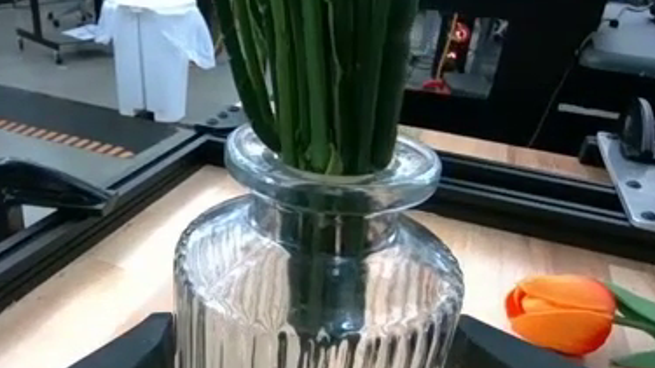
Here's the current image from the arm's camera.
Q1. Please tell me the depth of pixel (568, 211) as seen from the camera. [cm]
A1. 36.7 centimetres

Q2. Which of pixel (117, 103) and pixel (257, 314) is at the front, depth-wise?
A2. pixel (257, 314)

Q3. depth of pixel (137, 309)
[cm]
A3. 25.2 centimetres

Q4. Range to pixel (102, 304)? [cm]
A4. 25.1 centimetres

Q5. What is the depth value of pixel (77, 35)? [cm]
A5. 394.1 centimetres

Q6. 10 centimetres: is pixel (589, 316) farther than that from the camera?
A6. yes

